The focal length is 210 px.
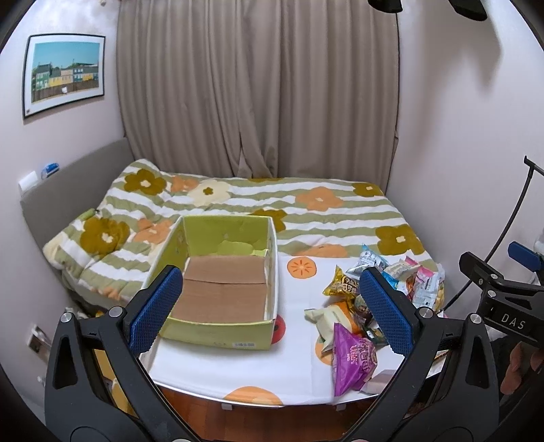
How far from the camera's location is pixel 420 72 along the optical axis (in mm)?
792

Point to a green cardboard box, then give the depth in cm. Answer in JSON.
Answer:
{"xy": [217, 332], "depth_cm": 31.3}

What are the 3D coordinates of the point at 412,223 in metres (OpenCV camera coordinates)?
(0.897, 0.078, 1.109)

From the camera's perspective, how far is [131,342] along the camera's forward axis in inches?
2.24

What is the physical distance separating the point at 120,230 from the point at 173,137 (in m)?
0.788

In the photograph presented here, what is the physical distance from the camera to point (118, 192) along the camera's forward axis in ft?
3.460

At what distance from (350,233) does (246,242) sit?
610mm

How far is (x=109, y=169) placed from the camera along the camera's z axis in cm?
110.2

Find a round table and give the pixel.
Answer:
[258, 403]

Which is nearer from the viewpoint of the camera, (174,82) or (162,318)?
(162,318)

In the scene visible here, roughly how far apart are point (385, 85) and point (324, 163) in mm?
744

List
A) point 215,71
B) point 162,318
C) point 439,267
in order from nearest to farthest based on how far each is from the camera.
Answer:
1. point 162,318
2. point 439,267
3. point 215,71

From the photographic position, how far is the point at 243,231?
58.5 cm

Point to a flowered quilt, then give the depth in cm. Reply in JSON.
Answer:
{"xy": [306, 207], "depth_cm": 122.8}

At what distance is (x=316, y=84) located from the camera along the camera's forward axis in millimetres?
1151

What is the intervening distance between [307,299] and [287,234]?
0.542m

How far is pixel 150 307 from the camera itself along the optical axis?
0.076m

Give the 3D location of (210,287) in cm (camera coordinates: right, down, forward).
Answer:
(-15.5, 19.3, 49.6)

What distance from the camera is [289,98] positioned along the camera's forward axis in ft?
4.091

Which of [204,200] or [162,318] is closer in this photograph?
[162,318]
